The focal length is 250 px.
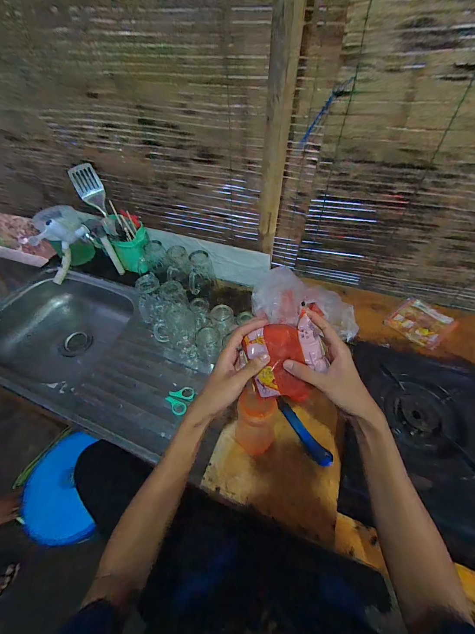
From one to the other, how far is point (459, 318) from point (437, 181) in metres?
0.381

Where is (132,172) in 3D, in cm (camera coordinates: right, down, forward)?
(-34.4, -47.5, 83.8)

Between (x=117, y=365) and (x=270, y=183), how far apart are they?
1.964 ft

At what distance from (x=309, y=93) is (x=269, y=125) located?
0.402 feet

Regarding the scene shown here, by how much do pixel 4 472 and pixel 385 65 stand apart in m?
2.087

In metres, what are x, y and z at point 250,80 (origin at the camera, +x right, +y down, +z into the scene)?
(0.029, -0.526, 0.568)

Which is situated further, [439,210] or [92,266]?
[92,266]

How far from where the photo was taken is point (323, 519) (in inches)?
17.87

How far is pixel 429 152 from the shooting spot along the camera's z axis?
0.534 metres

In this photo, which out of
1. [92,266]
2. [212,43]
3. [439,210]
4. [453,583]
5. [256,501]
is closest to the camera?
[453,583]

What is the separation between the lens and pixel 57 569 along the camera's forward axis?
1159 mm

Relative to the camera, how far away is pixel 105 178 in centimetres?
82.9

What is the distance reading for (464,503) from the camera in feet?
1.522

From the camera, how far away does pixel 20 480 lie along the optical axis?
2.940ft

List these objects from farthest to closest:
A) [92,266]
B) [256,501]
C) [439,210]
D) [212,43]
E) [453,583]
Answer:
[92,266]
[439,210]
[212,43]
[256,501]
[453,583]

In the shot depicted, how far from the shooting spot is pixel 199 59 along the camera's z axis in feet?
1.882

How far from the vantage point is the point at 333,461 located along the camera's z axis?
50.2 centimetres

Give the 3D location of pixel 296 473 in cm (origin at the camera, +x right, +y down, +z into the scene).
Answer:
(11.5, 30.8, 50.0)

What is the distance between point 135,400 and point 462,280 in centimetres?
95.7

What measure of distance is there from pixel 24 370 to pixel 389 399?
116.7 centimetres

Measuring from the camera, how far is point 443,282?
752mm

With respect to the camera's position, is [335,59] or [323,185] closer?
[335,59]

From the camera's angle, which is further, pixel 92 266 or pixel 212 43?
pixel 92 266
